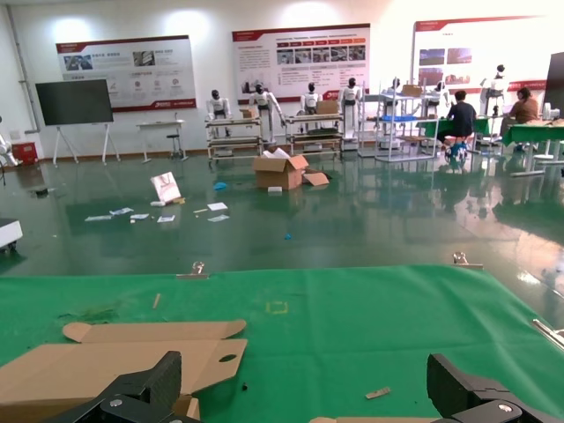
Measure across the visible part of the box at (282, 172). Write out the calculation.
Actual size ≈ 58.4 cm
Endpoints: (256, 174), (302, 172)
Size in pixels = √((302 - 256)² + (174 - 172)²) = 46 px
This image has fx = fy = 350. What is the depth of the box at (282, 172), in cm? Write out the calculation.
Distance = focal length · actual size / size in pixels = 350 · 58.4 / 46 = 444.3 cm
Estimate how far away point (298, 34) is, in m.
6.120
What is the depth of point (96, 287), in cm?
73.2
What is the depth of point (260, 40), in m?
6.119
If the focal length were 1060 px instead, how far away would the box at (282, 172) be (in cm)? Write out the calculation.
Distance = focal length · actual size / size in pixels = 1060 · 58.4 / 46 = 1345.7 cm
